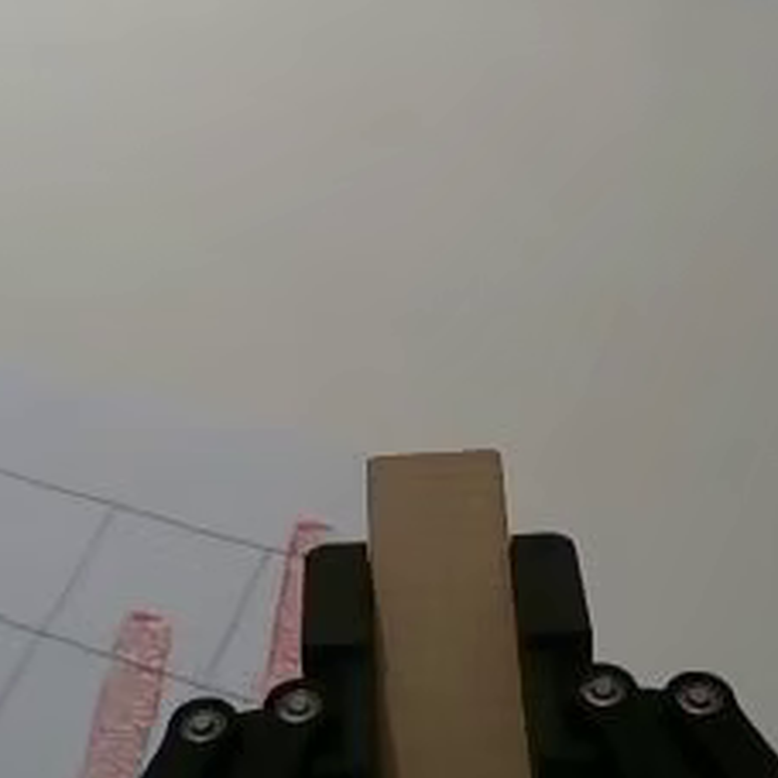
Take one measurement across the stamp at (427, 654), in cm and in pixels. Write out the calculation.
Real size ≈ 1.7 cm
Edge pixels: (378, 658), (518, 649)
Apparent size = √((518 - 378)² + (658 - 649)²) = 140 px
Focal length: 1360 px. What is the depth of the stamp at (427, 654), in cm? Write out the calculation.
Depth = focal length × real size / apparent size = 1360 × 1.7 / 140 = 16.5 cm
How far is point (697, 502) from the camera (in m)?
0.293
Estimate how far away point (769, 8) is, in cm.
38.6
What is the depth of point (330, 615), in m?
0.160
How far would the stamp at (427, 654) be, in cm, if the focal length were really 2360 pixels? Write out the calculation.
Depth = focal length × real size / apparent size = 2360 × 1.7 / 140 = 28.7 cm
